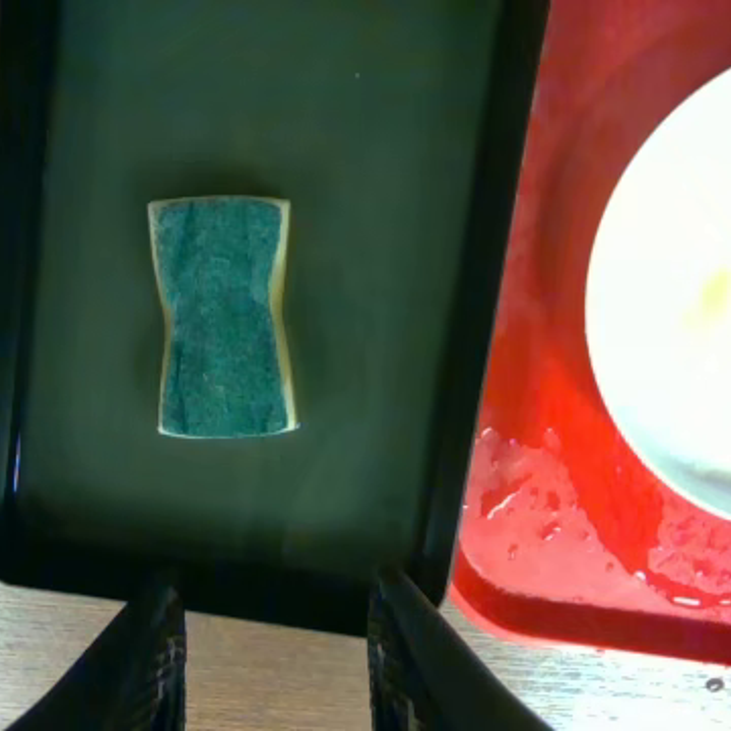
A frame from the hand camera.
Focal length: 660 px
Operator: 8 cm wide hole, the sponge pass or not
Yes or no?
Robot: yes
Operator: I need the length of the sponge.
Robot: approximately 9.1 cm
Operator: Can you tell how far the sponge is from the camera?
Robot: approximately 24.8 cm
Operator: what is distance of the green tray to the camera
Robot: approximately 26.0 cm
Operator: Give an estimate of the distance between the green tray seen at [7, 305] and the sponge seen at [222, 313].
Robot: approximately 8.7 cm
